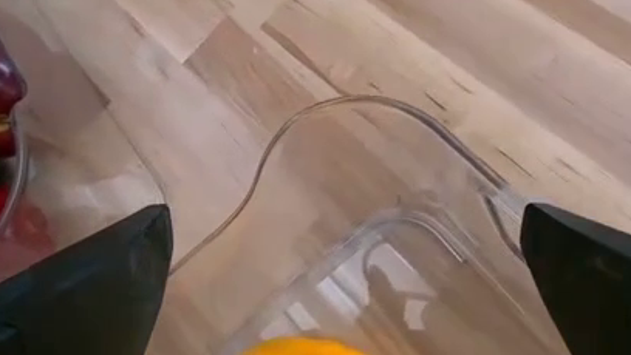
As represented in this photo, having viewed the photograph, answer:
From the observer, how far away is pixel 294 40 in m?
0.261

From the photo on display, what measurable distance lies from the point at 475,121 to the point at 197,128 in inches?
5.56

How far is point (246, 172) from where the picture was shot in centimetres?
25.3

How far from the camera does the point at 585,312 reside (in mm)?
89

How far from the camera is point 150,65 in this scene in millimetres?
284

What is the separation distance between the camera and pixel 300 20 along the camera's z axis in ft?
0.860

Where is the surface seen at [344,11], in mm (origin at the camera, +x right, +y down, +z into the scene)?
(15, -87, 256)

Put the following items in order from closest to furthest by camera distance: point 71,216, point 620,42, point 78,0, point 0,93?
1. point 620,42
2. point 0,93
3. point 71,216
4. point 78,0

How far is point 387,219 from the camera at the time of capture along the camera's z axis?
0.747 ft

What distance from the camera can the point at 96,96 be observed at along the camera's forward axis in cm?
29.0

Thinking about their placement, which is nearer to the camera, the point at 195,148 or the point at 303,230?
the point at 303,230

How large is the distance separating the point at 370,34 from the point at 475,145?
0.077 meters

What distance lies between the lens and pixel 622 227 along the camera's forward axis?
0.201 m

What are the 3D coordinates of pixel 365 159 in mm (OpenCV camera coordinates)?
(24, -9, 236)

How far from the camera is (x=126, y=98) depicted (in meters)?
0.284

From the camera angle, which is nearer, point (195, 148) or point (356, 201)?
point (356, 201)

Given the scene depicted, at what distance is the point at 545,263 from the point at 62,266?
0.087 metres

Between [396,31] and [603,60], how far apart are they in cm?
9.3

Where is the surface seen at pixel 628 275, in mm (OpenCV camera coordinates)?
(48, 15, 78)

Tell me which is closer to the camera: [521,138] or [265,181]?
[521,138]

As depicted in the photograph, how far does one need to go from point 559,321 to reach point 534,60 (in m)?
0.158

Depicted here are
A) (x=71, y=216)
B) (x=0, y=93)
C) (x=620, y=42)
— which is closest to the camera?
(x=620, y=42)

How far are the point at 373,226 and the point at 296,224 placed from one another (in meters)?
0.037
